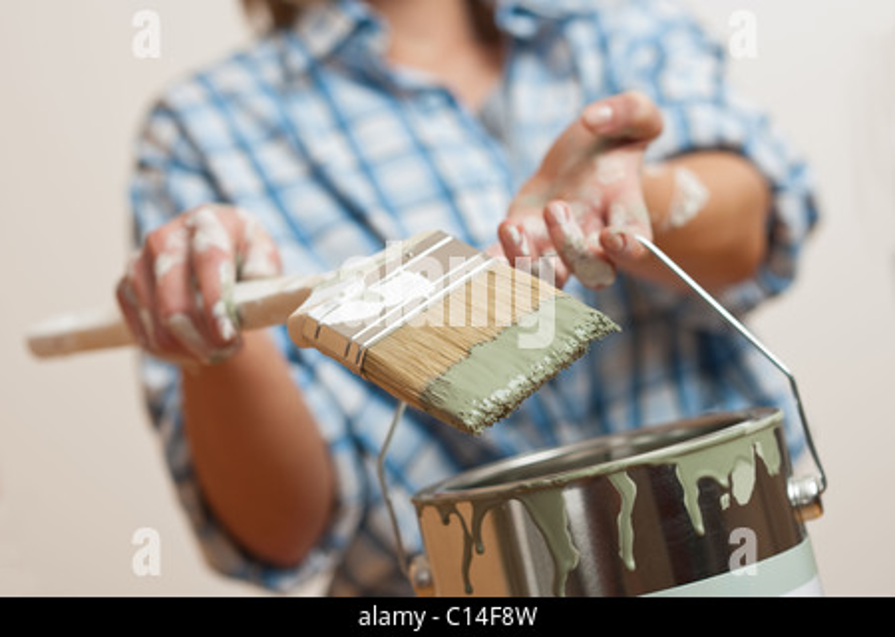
The depth at the spot at (738, 241) is 101.1 cm.
The distance from the camera to the paint brush at pixel (406, 327) is 65.4 cm.
The depth of the paint can handle at pixel (798, 486) is 66.4 cm.
The spot at (623, 363) appears at a camera distance of 106.7 cm.
Comparing the spot at (178, 458) with the paint can at pixel (631, 508), the object at greater depth is the spot at (178, 458).
The wooden brush handle at pixel (118, 333) is at a depth of 81.7 cm.
The spot at (687, 538) appears at a camera distance of 62.8 cm.
